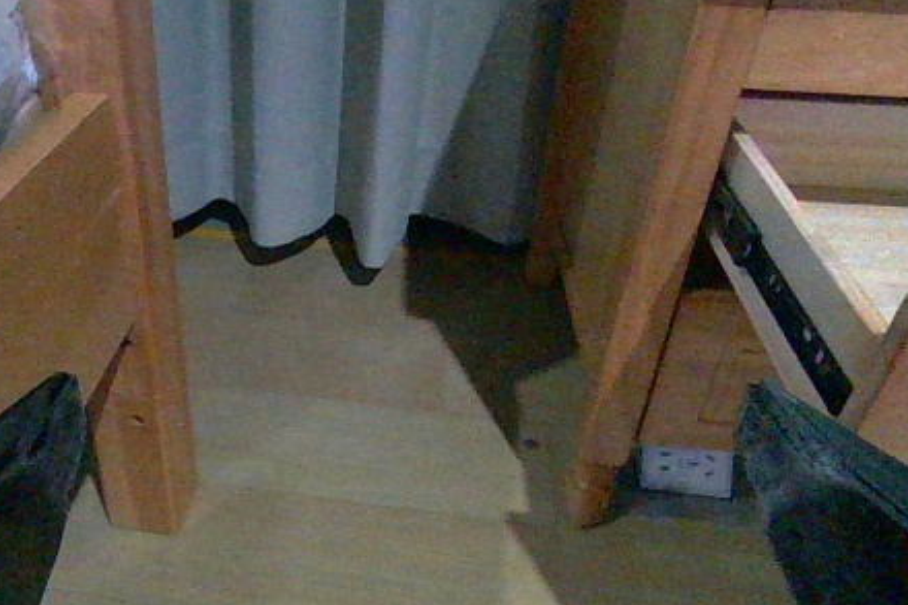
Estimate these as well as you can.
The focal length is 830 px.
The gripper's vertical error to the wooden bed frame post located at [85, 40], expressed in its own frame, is 6.3 centimeters down.
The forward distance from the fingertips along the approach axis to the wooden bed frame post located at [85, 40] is 36.7 centimeters.
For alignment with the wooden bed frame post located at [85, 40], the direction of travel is left.
